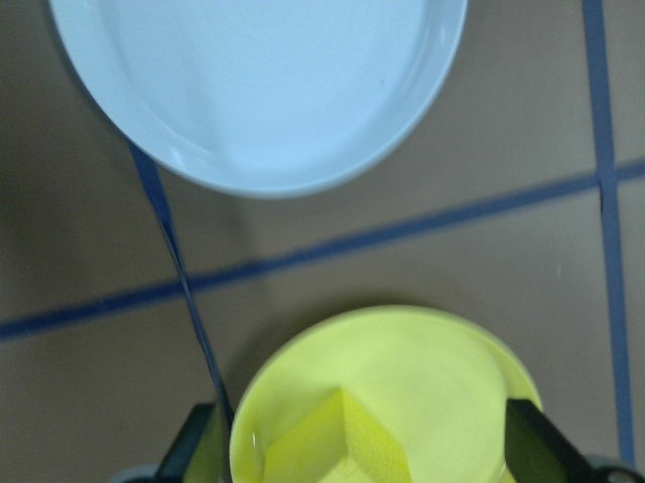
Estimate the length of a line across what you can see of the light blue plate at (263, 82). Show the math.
Actual span ≈ 16.4 cm
Opposite edges: (94, 99), (433, 99)
Span in the image = 433 - 94 = 339 px
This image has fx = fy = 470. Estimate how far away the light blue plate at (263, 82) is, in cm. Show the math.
Distance = focal length × actual span / span in the image = 470 × 16.4 / 339 = 22.7 cm
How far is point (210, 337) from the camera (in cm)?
27.2
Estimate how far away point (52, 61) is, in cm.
22.9
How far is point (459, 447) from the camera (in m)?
0.293
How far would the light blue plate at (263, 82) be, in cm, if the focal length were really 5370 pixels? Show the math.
Distance = focal length × actual span / span in the image = 5370 × 16.4 / 339 = 259.8 cm
